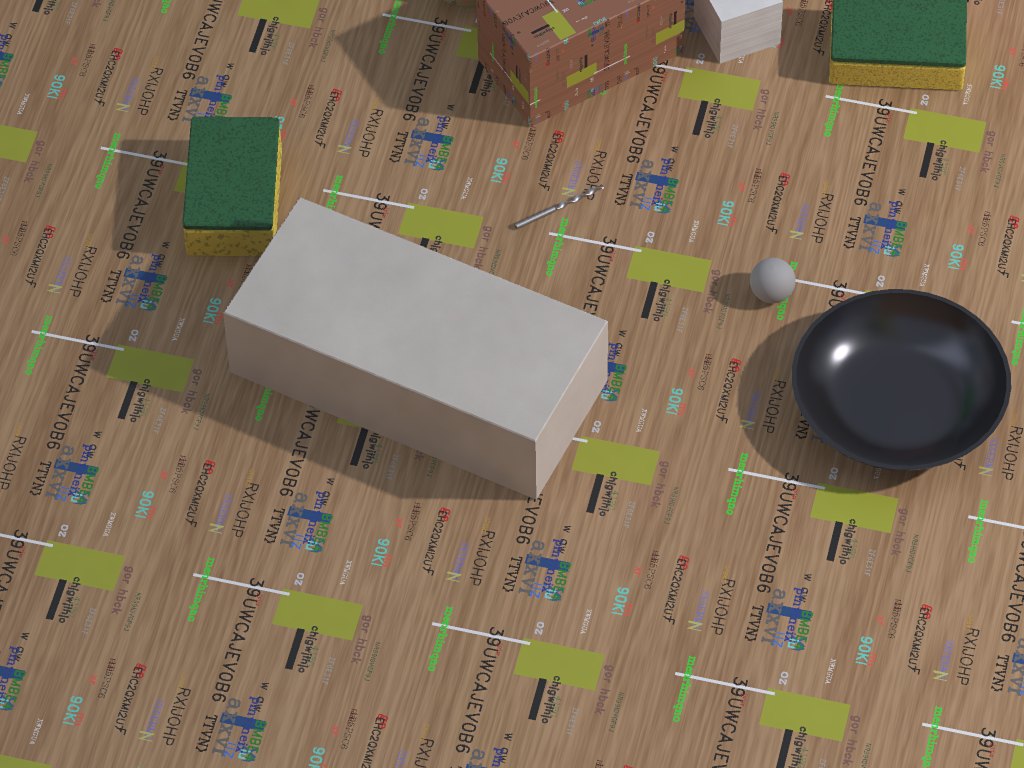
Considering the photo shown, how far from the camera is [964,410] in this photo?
2782mm

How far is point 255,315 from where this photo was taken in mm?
2755

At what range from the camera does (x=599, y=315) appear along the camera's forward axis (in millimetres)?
2835

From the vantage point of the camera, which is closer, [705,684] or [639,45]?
[705,684]

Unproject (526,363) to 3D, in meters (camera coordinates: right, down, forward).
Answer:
(0.009, -0.013, 2.731)

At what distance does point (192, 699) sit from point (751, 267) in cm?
48.2

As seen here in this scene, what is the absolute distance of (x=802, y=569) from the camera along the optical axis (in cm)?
272.3

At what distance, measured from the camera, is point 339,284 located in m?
2.77

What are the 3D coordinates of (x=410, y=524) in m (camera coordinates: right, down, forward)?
(-0.064, 0.089, 2.745)

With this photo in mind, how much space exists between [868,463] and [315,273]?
37.3 centimetres

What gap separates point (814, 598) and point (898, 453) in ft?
0.39

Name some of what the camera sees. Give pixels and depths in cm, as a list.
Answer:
- sponge [899,43]: 292.0 cm

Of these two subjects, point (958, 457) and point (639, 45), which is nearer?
point (958, 457)

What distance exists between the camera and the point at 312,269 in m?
2.77

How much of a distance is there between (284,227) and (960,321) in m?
0.44

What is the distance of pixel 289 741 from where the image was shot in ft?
8.72

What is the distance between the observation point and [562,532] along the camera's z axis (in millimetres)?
2740
